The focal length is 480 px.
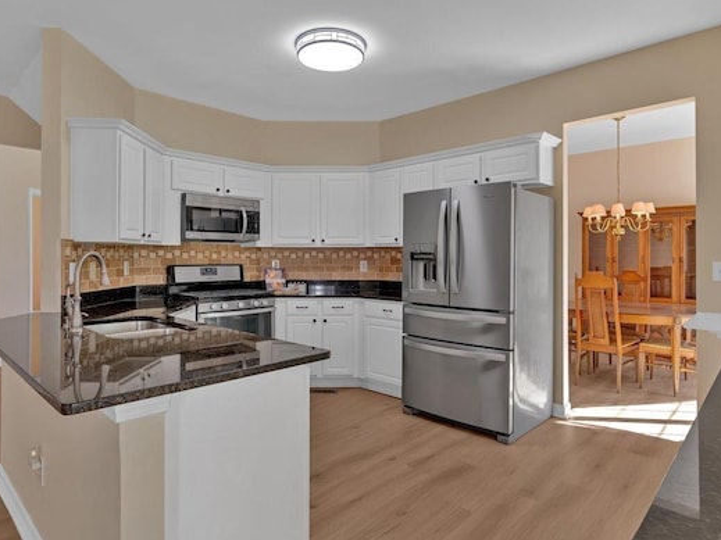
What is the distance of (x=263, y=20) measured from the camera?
2916mm

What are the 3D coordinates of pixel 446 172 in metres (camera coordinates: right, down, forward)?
(0.74, -0.85, 4.13)

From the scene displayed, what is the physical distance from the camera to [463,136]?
172 inches

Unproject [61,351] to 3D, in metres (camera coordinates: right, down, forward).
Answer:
(-1.08, 0.30, 1.70)

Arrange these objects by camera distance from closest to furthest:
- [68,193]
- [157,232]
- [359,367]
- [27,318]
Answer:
[27,318] → [68,193] → [157,232] → [359,367]

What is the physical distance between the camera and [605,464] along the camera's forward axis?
9.65ft

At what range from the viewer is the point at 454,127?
4.43 meters

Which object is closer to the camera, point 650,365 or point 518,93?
point 518,93

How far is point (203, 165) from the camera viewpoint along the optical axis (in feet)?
14.1

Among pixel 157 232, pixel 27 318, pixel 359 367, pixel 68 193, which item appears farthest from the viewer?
pixel 359 367

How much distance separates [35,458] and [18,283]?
430 cm

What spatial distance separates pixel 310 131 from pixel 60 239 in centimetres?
279

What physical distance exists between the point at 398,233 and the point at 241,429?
319 centimetres

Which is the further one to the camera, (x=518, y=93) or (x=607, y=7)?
(x=518, y=93)

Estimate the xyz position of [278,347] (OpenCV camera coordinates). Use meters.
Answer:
(-0.31, 0.29, 1.78)

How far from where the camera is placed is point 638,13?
2.85 m

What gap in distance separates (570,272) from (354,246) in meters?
3.80

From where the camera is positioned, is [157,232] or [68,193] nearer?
[68,193]

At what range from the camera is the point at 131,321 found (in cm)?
269

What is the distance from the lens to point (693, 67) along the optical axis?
10.3 ft

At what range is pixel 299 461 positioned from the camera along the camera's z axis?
1.76m

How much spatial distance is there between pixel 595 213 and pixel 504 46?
10.2 feet

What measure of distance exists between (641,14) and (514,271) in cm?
172
